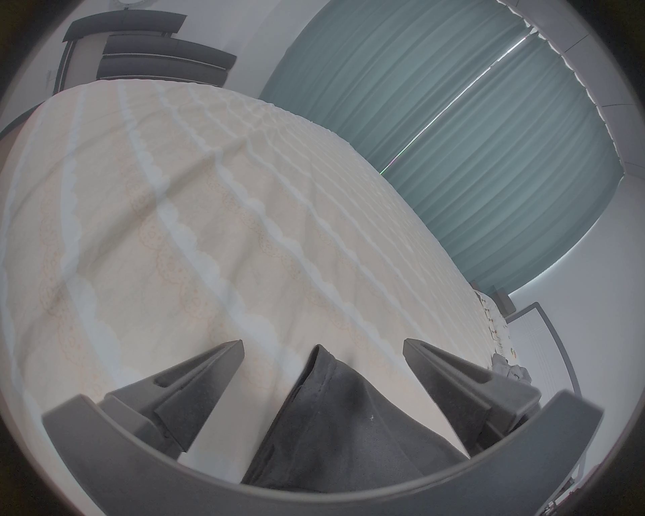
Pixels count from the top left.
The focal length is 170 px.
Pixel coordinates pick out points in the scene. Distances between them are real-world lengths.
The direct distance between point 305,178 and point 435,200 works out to 144.2 centimetres.
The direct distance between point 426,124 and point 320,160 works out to 134.1 centimetres.
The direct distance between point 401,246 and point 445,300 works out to 19.0 centimetres.
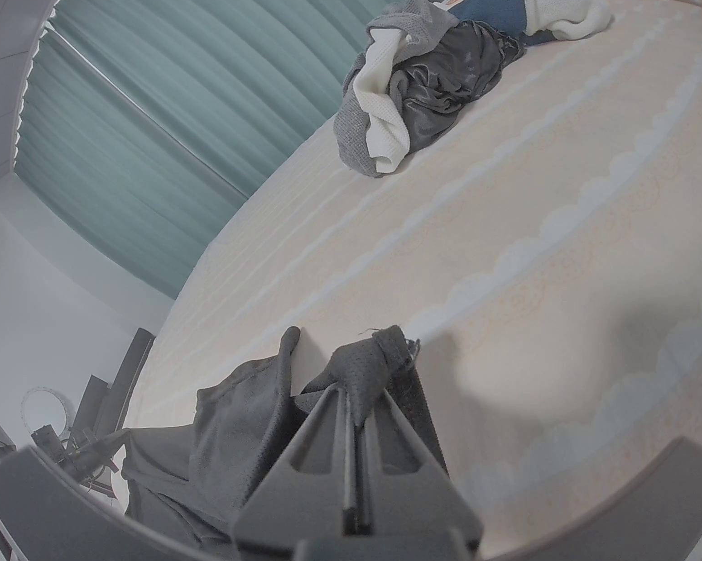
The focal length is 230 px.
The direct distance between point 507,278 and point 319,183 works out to 35.6 centimetres.
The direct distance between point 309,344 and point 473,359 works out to 11.6 centimetres.
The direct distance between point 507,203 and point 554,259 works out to 4.8 centimetres.
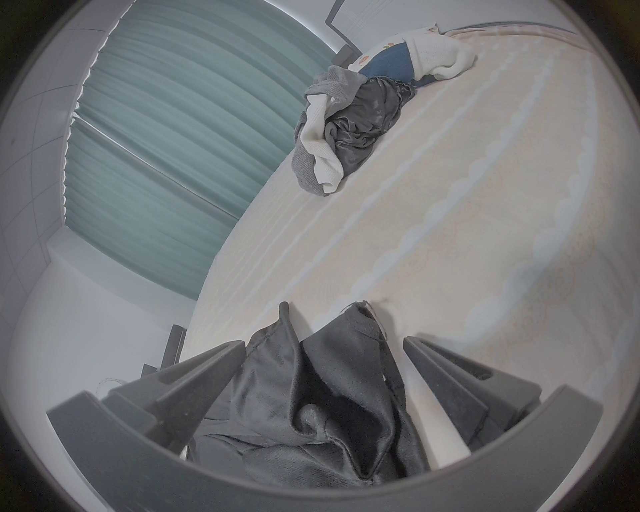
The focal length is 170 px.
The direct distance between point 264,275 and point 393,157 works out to 28.5 centimetres.
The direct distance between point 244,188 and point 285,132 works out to 61.6 centimetres.
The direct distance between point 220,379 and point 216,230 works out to 192.2 centimetres.
